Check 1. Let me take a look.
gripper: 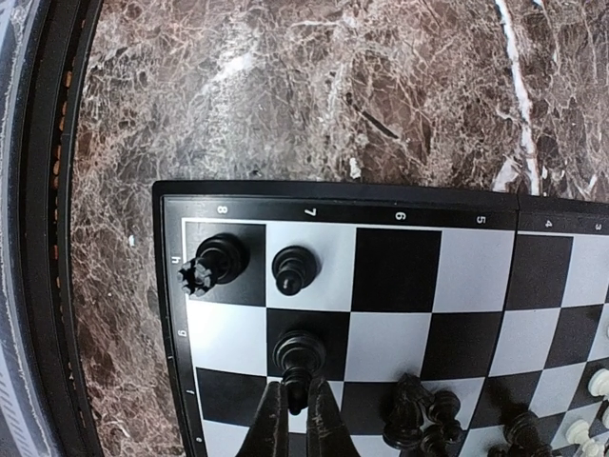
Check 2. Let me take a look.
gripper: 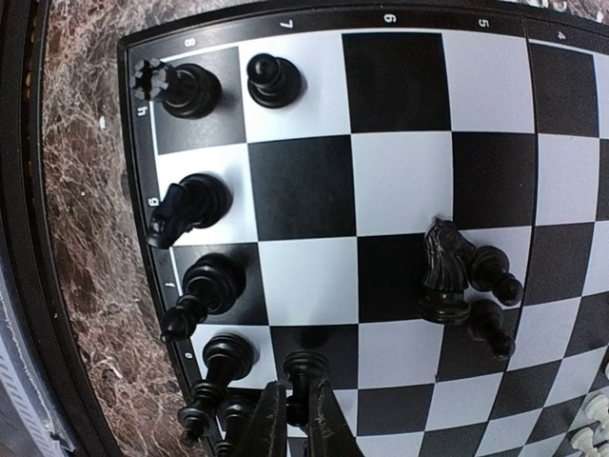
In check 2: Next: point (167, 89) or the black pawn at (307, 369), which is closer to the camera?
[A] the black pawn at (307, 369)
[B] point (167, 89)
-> [B]
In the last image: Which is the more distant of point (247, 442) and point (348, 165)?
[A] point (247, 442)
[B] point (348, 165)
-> [B]
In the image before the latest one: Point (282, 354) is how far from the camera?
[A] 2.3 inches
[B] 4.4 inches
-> [B]
